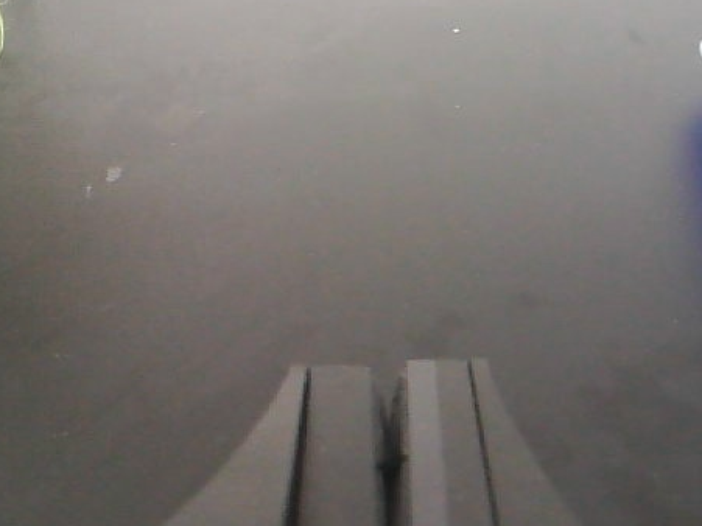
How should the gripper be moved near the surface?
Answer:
Slowly, without hitting the surface
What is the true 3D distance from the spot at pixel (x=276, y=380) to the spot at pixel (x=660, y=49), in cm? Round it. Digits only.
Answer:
37
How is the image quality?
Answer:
The image is hazy, low in contrast and a bit grainy.
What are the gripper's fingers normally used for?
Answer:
Grasping and holding objects
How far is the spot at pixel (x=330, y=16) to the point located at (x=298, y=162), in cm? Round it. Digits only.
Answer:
21
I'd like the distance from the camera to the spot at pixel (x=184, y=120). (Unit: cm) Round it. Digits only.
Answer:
46
